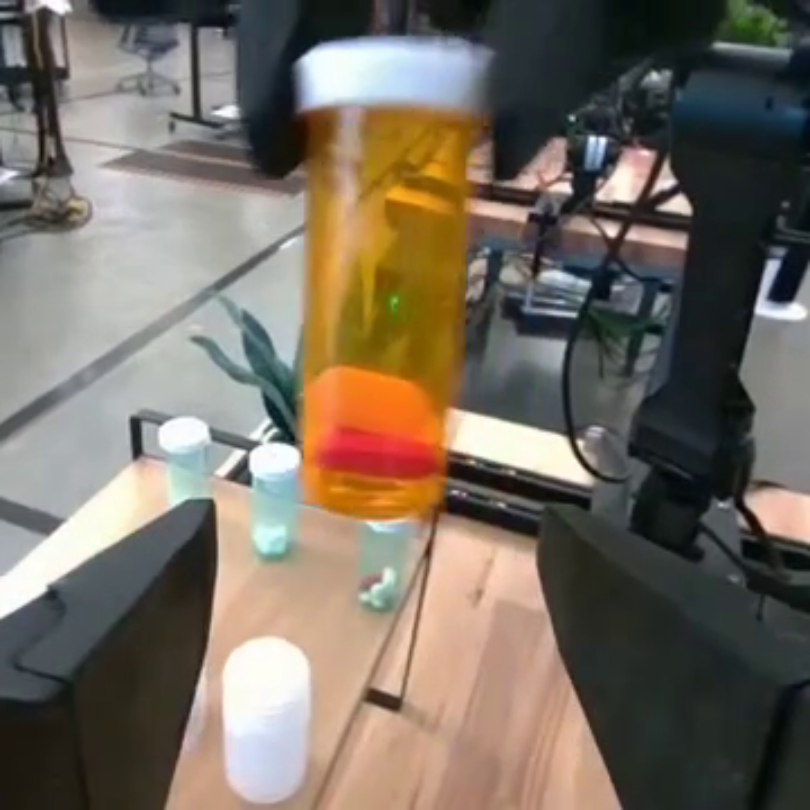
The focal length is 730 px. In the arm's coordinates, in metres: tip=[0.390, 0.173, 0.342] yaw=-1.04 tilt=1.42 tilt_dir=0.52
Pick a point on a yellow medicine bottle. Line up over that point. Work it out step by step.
Yellow medicine bottle: at (390, 88)
Where the gripper would land: (393, 538)
Gap right in the picture ≈ -0.004 m
Gap up in the picture ≈ 0.023 m
Picture right, in the arm's axes = (cos(yaw), sin(yaw)) = (cos(-1.04), sin(-1.04)) = (0.506, -0.862)
Picture up, in the arm's axes = (-sin(yaw), cos(yaw)) = (0.862, 0.506)
Move = gap right × picture right + gap up × picture up = -0.004 × (0.506, -0.862) + 0.023 × (0.862, 0.506) = (0.018, 0.015) m
New position = tip + move = (0.390, 0.173) + (0.018, 0.015) = (0.408, 0.188) m
Distance to move = √(0.018² + 0.015²) = 0.023 m
Lined up to begin with (within 0.02 m)? 0.023 ≥ 0.02, so no
